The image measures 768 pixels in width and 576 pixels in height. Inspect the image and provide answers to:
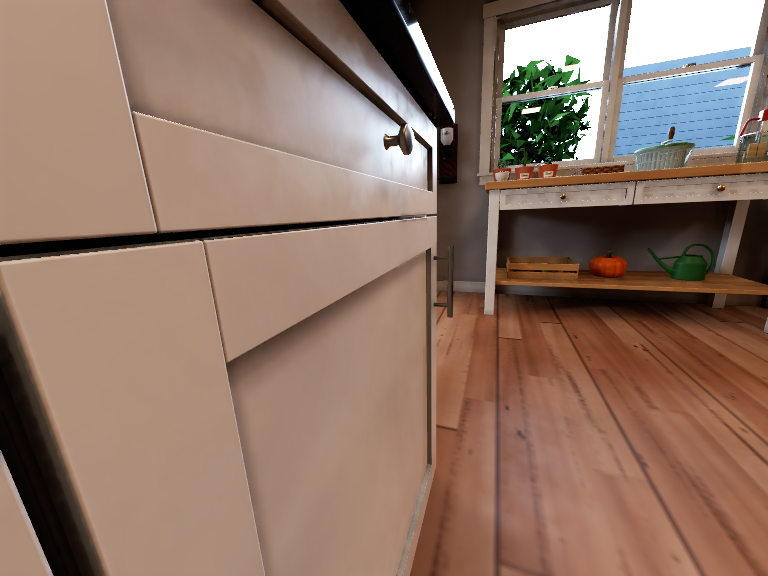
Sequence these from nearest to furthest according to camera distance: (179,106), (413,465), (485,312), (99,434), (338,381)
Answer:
(99,434) < (179,106) < (338,381) < (413,465) < (485,312)

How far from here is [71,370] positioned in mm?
86

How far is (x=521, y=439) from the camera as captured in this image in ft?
3.149

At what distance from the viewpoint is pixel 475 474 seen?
84.0 cm

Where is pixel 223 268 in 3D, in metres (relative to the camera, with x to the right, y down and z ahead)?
(-0.072, -0.009, 0.133)

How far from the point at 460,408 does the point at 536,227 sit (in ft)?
6.125

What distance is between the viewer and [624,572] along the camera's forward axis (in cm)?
60.2

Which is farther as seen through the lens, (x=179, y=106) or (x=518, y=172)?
(x=518, y=172)

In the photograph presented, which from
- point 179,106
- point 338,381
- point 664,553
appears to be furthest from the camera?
point 664,553

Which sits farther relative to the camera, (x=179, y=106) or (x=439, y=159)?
(x=439, y=159)

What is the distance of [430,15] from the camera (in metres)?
2.321

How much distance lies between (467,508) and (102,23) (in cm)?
95.8

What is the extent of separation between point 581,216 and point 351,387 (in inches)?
103.28

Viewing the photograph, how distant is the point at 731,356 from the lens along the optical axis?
1414mm

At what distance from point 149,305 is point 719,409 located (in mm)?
1655

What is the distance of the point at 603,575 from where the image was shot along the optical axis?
0.598 m

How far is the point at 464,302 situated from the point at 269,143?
237.7cm

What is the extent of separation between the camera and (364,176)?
267 mm

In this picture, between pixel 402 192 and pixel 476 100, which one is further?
pixel 476 100

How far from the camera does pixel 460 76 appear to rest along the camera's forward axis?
7.705 ft

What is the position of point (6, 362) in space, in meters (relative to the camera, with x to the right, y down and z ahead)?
(-0.106, 0.021, 0.083)

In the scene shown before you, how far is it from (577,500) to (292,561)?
0.853 meters

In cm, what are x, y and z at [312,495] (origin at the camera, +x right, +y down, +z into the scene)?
(-5.5, 16.0, 22.8)
